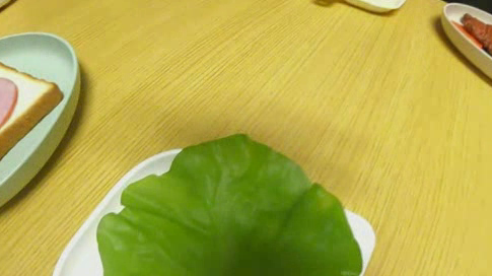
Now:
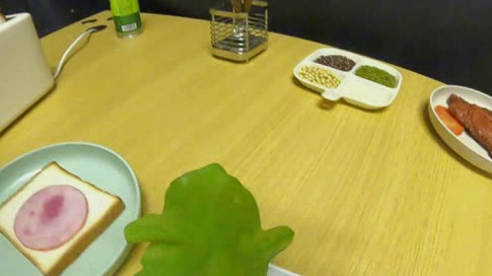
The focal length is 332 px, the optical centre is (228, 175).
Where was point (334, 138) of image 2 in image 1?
[333, 31]
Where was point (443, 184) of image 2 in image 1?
[465, 94]
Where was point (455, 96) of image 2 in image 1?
[470, 16]
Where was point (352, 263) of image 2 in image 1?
[362, 170]
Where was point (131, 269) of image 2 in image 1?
[63, 171]
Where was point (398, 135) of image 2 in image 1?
[408, 38]
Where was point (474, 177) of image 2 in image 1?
out of view
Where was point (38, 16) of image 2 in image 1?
out of view
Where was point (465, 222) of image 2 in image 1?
out of view
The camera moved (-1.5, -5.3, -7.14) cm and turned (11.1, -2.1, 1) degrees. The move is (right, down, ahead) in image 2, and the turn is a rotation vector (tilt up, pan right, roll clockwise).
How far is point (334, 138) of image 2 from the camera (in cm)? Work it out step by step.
Same point in image 1: (333, 31)
Lens distortion: too large to triangulate
Estimated depth ~ 37.3 cm
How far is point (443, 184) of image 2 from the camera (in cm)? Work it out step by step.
Same point in image 1: (465, 94)
Lens distortion: too large to triangulate
Estimated depth ~ 31.5 cm
